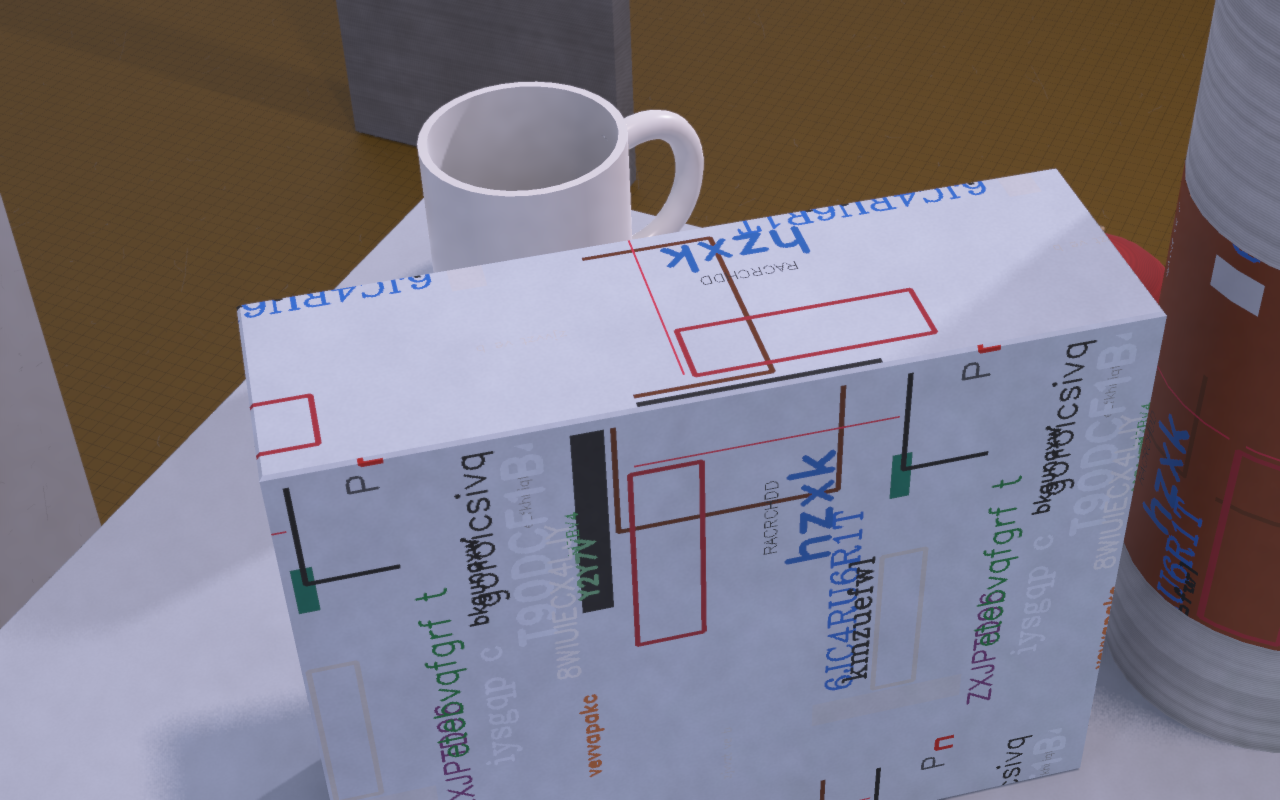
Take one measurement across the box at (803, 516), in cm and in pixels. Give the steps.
Actual size ≈ 19.6 cm
Opposite edges: (286, 603), (1138, 460)
Size in the image = √((1138 − 286)² + (603 − 460)²) = 864 px
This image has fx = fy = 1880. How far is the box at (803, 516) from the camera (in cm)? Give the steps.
Depth = focal length × actual size / size in the image = 1880 × 19.6 / 864 = 42.6 cm
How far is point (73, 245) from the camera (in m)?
2.06
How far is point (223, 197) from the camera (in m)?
2.12
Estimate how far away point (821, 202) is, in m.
2.08
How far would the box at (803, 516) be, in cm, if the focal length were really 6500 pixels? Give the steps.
Depth = focal length × actual size / size in the image = 6500 × 19.6 / 864 = 147.5 cm
